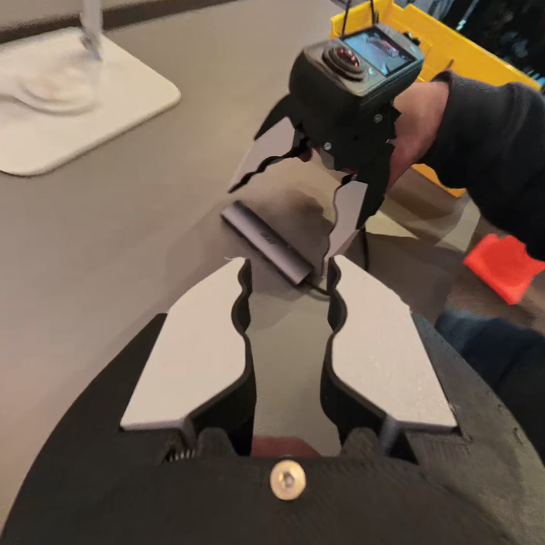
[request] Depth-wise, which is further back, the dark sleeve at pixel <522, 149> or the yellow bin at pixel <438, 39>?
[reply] The yellow bin
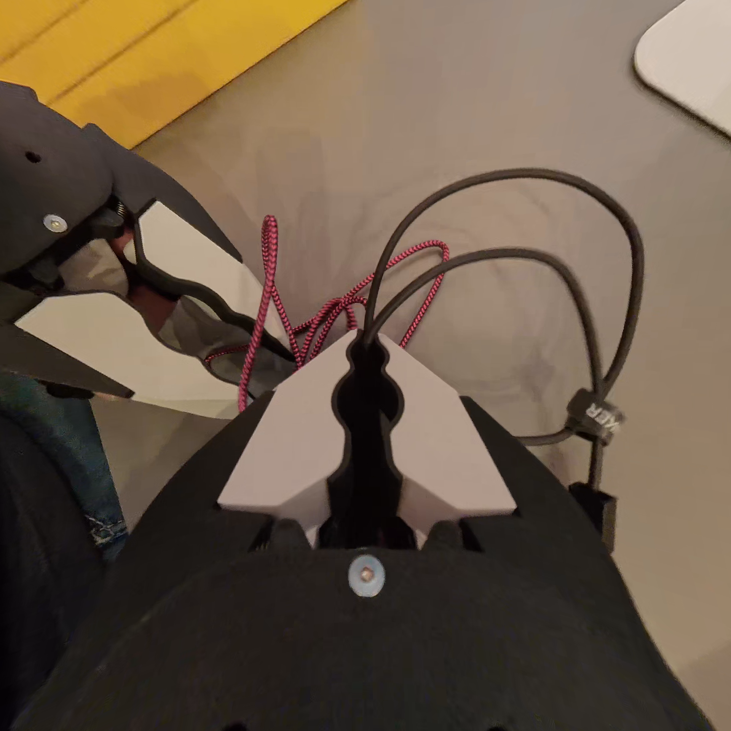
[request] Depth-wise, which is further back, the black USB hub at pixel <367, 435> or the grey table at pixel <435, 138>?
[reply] The grey table
